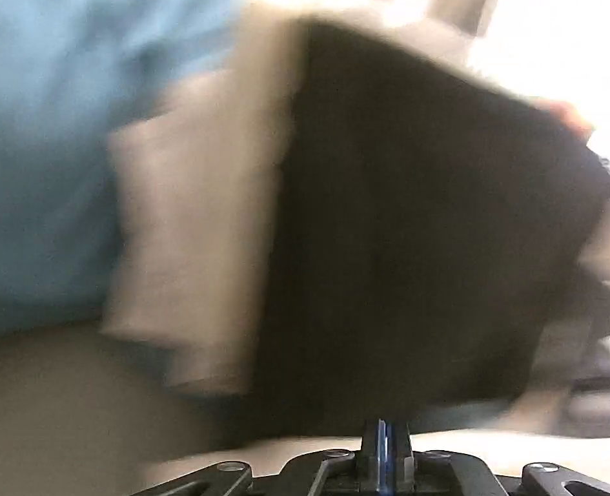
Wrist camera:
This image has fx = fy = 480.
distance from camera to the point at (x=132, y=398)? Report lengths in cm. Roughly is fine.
25 centimetres
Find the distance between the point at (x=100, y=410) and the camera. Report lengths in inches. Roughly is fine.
9 inches
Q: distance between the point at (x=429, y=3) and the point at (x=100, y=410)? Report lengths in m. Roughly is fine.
1.29 metres
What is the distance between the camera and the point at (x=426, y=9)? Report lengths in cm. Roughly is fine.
118 centimetres
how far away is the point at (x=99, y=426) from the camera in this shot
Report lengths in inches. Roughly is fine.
9 inches
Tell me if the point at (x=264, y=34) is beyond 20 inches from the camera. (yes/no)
no
